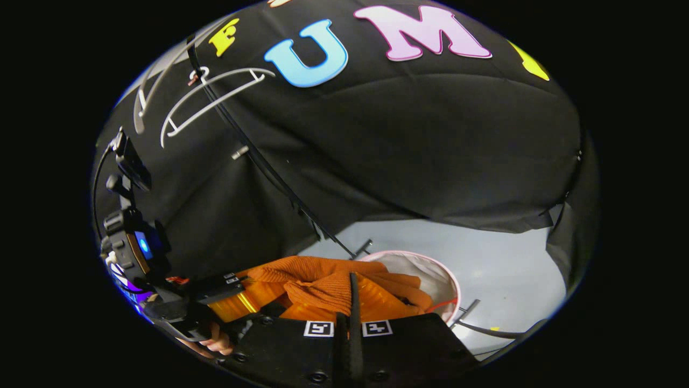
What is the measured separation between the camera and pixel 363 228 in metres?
1.154

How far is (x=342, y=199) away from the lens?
0.974 metres

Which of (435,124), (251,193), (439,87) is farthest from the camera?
(251,193)

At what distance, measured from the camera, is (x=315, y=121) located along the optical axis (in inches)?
23.54

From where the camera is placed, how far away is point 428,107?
40.7 cm

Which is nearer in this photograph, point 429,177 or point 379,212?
point 429,177

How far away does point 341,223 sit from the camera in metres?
1.190

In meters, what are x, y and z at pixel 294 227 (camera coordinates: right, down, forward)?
(-0.385, 0.251, 1.247)

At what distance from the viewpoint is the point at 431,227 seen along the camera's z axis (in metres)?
0.886

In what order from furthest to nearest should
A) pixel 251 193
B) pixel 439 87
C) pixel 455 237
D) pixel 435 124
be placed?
1. pixel 251 193
2. pixel 455 237
3. pixel 435 124
4. pixel 439 87

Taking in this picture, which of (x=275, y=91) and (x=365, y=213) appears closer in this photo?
(x=275, y=91)

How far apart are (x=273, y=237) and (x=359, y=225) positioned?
0.627 meters

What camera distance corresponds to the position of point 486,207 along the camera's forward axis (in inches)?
23.61

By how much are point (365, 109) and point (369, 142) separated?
145mm

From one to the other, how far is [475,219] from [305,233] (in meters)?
1.188

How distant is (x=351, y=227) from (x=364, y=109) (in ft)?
3.017

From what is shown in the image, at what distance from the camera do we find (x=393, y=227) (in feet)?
3.379

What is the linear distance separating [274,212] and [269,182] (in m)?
0.239

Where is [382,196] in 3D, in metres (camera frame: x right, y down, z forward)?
(0.177, -0.011, 0.803)

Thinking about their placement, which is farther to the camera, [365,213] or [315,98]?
[365,213]

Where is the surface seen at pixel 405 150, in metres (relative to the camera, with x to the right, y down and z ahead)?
(0.211, -0.194, 0.565)

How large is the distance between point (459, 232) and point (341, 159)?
747 millimetres

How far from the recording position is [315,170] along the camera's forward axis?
835 millimetres
